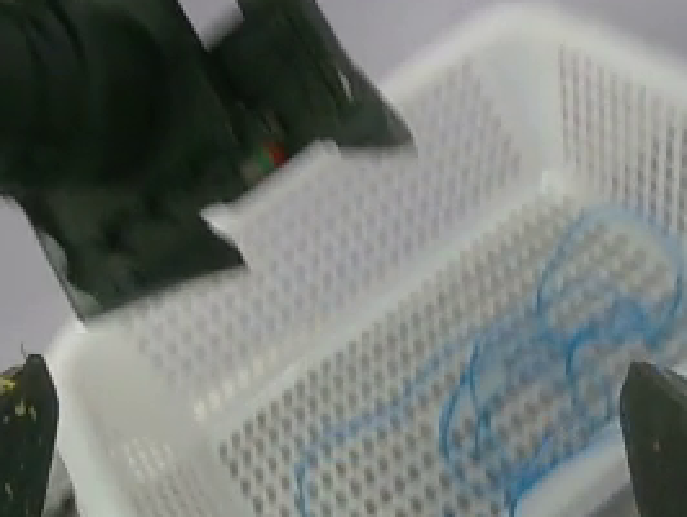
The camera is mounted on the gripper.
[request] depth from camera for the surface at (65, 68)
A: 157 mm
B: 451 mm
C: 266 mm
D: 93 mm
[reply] C
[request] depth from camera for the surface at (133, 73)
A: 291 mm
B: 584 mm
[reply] A
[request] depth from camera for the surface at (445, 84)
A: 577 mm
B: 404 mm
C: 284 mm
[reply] A
